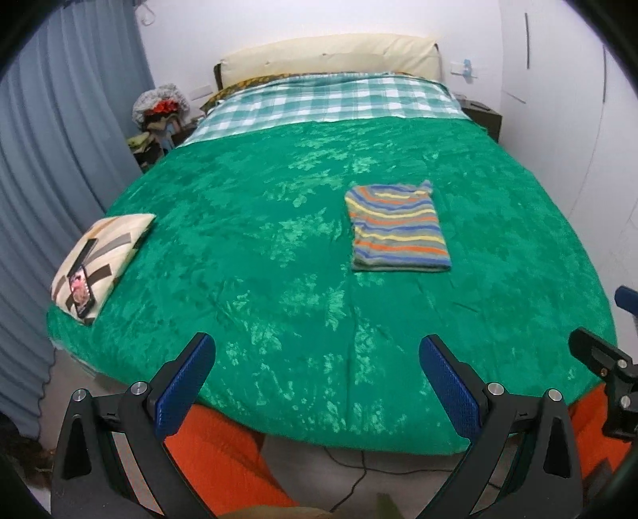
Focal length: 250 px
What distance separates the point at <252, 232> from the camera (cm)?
45.4
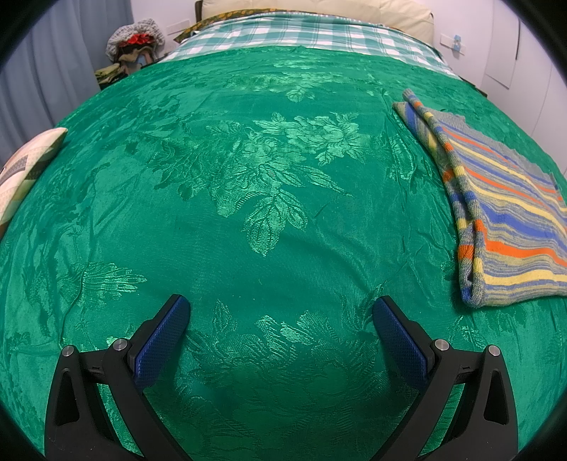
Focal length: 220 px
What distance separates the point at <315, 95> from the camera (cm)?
20.1
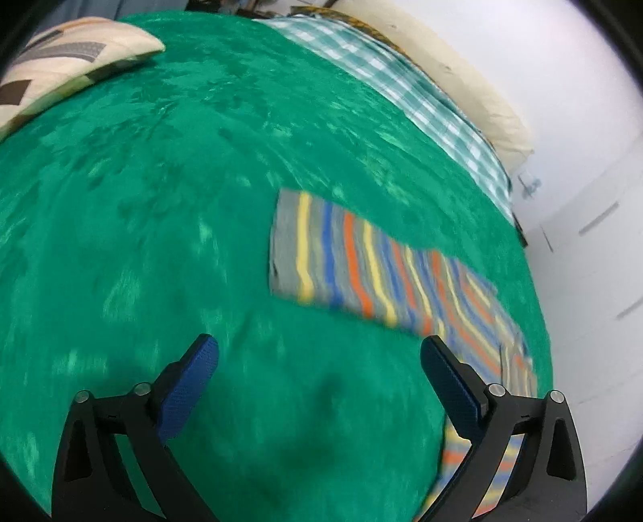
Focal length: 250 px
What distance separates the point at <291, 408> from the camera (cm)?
13.9
